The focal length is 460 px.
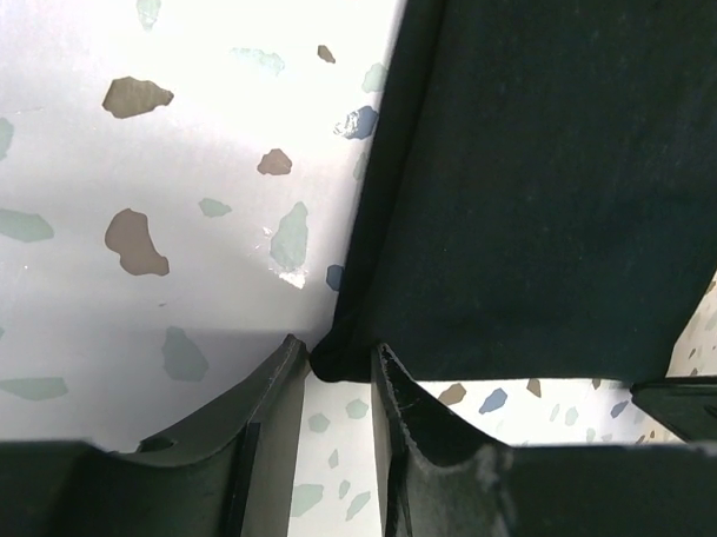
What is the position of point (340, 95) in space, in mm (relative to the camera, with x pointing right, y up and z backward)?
(-5, 51, -136)

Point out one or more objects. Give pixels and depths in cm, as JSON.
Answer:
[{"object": "black t-shirt", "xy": [530, 166], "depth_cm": 17.8}]

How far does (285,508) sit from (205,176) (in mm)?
87

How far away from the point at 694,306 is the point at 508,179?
0.618ft

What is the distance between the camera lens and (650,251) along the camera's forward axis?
0.772 feet

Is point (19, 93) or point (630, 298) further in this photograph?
point (630, 298)

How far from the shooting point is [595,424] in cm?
28.5

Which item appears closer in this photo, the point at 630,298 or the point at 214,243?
the point at 214,243

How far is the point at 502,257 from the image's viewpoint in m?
0.183

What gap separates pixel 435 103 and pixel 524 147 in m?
0.047

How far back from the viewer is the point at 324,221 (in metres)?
0.144

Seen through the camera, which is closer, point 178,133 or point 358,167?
point 178,133

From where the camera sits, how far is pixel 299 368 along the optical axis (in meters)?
0.135

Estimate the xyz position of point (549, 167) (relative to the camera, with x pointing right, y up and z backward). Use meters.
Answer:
(0.077, 0.040, -0.184)

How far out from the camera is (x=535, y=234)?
0.190 meters

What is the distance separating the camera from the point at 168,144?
11.5cm

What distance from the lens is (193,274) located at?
12.7cm

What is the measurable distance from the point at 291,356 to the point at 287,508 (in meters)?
0.039
